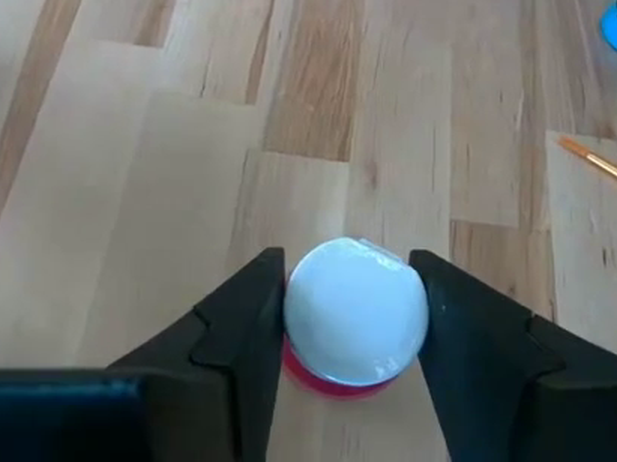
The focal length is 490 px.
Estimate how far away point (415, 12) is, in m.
0.242
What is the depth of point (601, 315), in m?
0.193
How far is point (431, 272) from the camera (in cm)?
9.2
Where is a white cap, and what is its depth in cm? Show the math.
Location: (356, 302)
Opposite edges: (355, 242), (355, 386)
Span in pixels = 386 - 242 = 144 px
Physical span ≈ 2.5 cm
Distance = focal length * physical span / span in pixels = 490 * 2.5 / 144 = 8.5 cm
